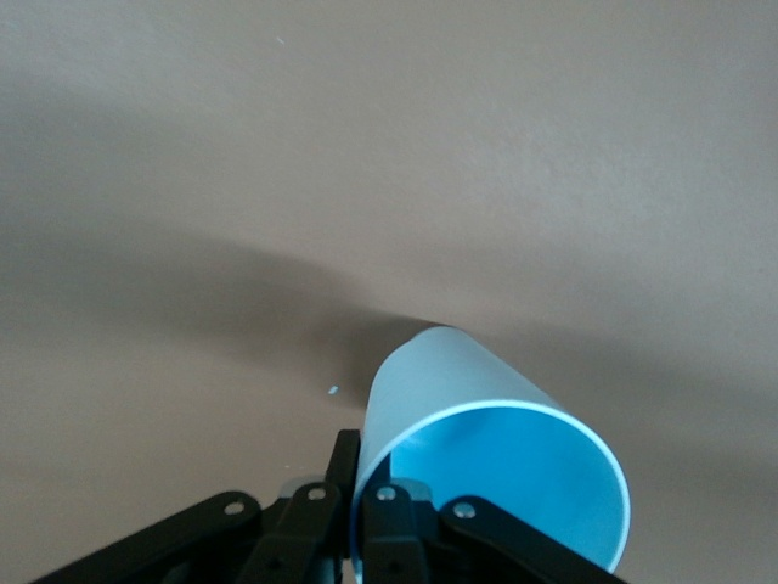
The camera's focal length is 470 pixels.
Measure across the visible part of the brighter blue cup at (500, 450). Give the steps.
Actual span ≈ 6.8 cm
Edge pixels: (360, 457), (607, 445)
Apparent span = √((607 - 360)² + (457 - 445)²) = 247 px
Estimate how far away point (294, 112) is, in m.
0.28
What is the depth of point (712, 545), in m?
0.43
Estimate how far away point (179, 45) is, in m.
0.27
